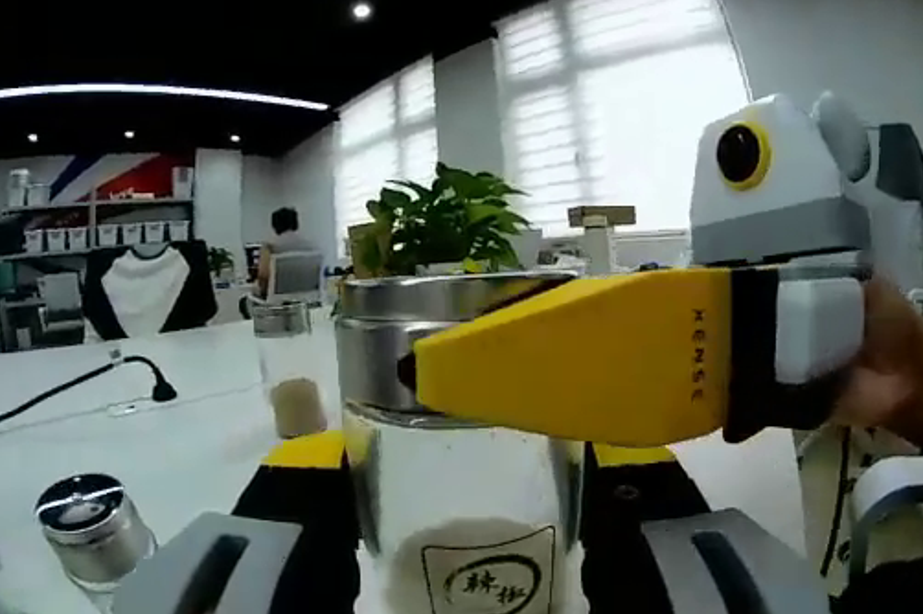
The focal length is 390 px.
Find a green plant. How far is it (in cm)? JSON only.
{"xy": [456, 219], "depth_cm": 82.9}
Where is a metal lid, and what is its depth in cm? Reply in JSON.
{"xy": [453, 296], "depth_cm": 7.0}
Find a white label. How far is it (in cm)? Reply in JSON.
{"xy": [473, 581], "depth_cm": 6.1}
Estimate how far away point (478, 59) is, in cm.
273.1
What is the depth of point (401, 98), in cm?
339.5
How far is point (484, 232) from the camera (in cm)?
88.2
